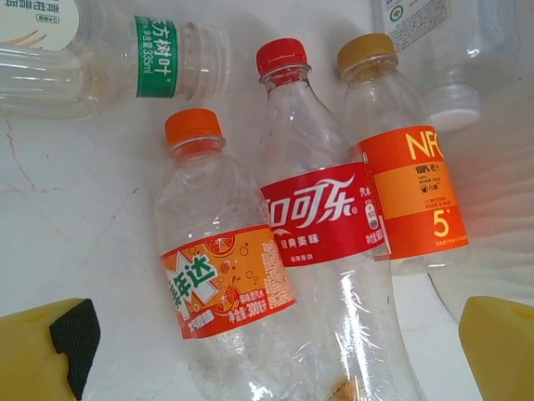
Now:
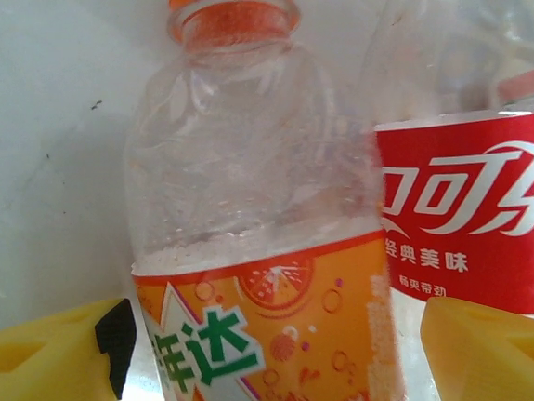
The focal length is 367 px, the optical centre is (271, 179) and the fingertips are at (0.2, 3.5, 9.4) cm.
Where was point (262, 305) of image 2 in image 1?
[214, 253]
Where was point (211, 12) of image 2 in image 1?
[185, 145]
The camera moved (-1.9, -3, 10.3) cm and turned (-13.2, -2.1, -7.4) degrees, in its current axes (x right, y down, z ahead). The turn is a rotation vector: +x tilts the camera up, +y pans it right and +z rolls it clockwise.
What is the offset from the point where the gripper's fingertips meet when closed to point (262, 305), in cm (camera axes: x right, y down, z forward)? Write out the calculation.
Same point in image 1: (214, 253)
Lens distortion: small
Corrected for the turn = (214, 253) rotated by (13.2, 2.1, 7.4) degrees = (225, 161)
Shift in y = 161 - 305 = -144 px
Pixels from centre = 161 - 179 = -18 px
Depth = (focal length * move down - pixels from centre * move ahead) / shift = (367 * (-3) - (-18) * 10.3) / (-144) = (-1101 - (-185.4)) / (-144) = -915.6 / (-144) = 6.4 cm
Right of the camera = (x - centre x) * depth / focal length = (262 - 271) * 6.4 / 367 = -0.2 cm
Down from the camera = (y - centre y) * depth / focal length = (305 - 179) * 6.4 / 367 = 2.2 cm
From the fingertips = (right, down, depth) - fingertips = (-0.2, 2.2, 6.4) - (0.2, 3.5, 9.4) = (-0.4, -1.3, -3.0) cm
Is that point where the fingertips would close? no
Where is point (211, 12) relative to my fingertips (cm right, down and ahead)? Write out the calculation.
Same point in image 1: (185, 145)
Lens distortion: small
Corrected for the turn = (185, 145) rotated by (13.2, 2.1, 7.4) degrees = (206, 46)
Shift in y = 46 - 12 = 34 px
Pixels from centre = 46 - 179 = -133 px
Depth = (focal length * move down - pixels from centre * move ahead) / shift = (367 * (-3) - (-133) * 10.3) / 34 = (-1101 - (-1369.9)) / 34 = 268.9 / 34 = 7.9 cm
Right of the camera = (x - centre x) * depth / focal length = (211 - 271) * 7.9 / 367 = -1.3 cm
Down from the camera = (y - centre y) * depth / focal length = (12 - 179) * 7.9 / 367 = -3.6 cm
From the fingertips = (right, down, depth) - fingertips = (-1.3, -3.6, 7.9) - (0.2, 3.5, 9.4) = (-1.5, -7.1, -1.5) cm
Is that point where the fingertips would close? no
